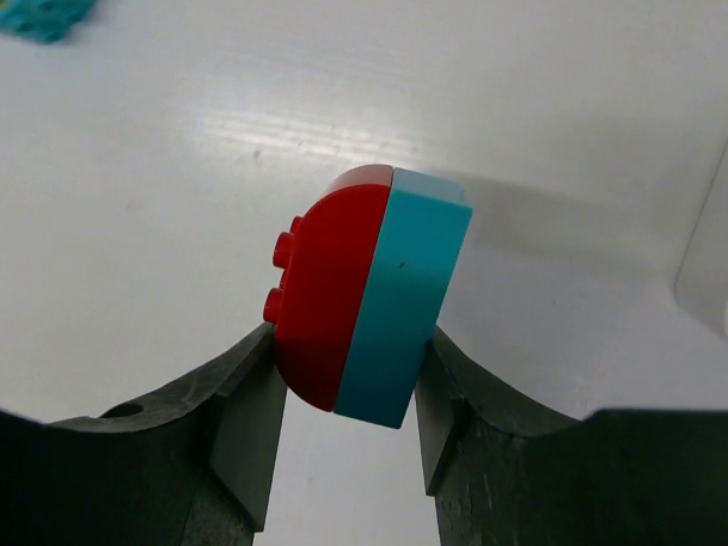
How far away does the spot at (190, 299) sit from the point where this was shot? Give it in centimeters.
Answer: Approx. 24.5cm
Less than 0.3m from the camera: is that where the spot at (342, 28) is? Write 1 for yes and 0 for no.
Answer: 1
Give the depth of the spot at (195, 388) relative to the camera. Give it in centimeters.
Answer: Approx. 8.8cm
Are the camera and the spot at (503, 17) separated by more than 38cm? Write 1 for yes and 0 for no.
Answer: 0
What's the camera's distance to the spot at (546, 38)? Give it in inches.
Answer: Approx. 7.4in
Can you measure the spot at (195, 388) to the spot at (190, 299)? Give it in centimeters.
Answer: Approx. 16.8cm
